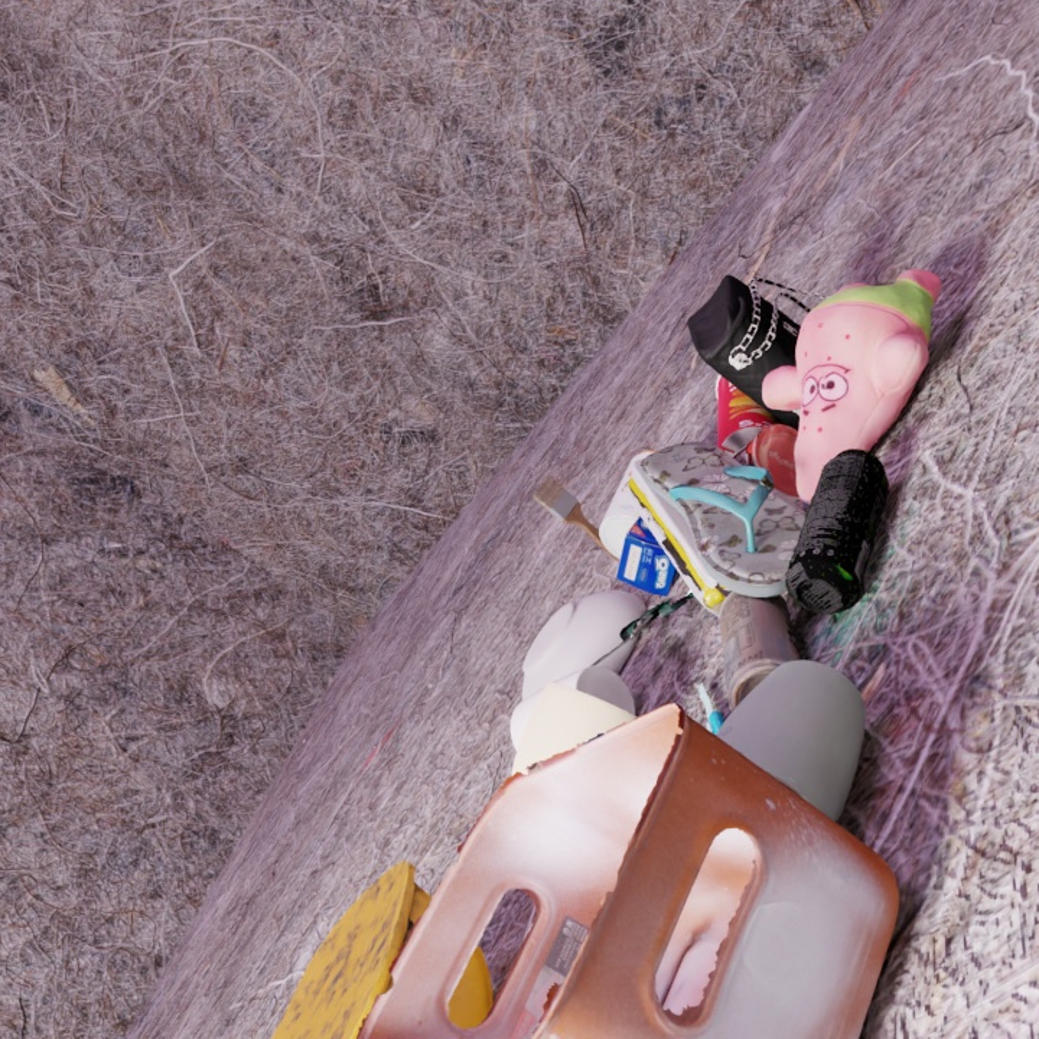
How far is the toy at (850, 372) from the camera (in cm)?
110.1
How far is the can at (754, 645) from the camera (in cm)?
93.9
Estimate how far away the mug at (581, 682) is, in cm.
119.7
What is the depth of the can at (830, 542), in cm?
96.2
